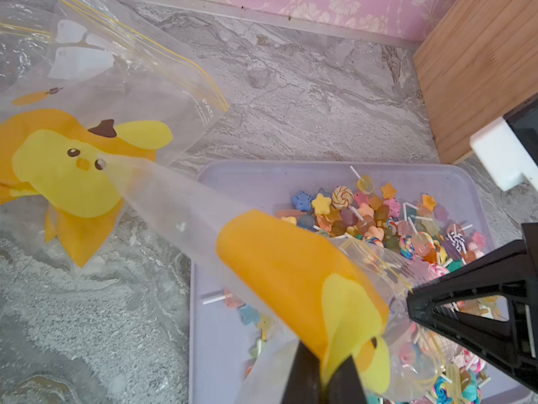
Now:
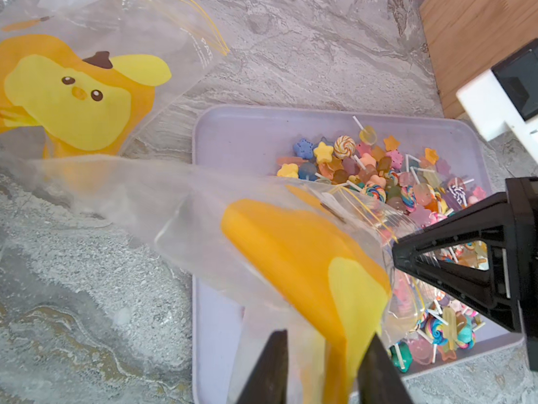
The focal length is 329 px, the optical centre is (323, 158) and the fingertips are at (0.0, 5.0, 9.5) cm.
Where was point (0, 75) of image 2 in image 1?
[9, 152]
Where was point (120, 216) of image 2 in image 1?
[118, 278]
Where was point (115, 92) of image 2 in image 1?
[118, 159]
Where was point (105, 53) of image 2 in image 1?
[109, 121]
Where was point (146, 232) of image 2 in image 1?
[144, 292]
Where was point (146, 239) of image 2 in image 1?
[144, 300]
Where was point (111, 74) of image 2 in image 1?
[115, 142]
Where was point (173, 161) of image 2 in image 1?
[172, 219]
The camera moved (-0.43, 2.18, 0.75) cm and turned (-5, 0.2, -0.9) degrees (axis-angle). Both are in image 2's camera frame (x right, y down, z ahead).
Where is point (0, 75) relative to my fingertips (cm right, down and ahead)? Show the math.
Match in image 1: (9, 152)
Lens distortion: small, but non-square pixels can throw off triangulation
Depth ≈ 19.7 cm
Right of the camera ≈ -19.4 cm
Down from the camera ≈ -4.7 cm
From the fingertips = (right, down, depth) − fingertips = (-19.4, -4.7, 19.7) − (0.0, 5.0, 9.5) = (-19.4, -9.7, 10.2) cm
Is that point where the fingertips would close? no
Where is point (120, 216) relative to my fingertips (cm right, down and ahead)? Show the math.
Match in image 1: (118, 278)
Lens distortion: small, but non-square pixels can throw off triangulation
Depth ≈ 28.2 cm
Right of the camera ≈ -17.5 cm
Down from the camera ≈ 4.7 cm
From the fingertips = (right, down, depth) − fingertips = (-17.5, 4.7, 28.2) − (0.0, 5.0, 9.5) = (-17.5, -0.3, 18.7) cm
Is that point where the fingertips would close? no
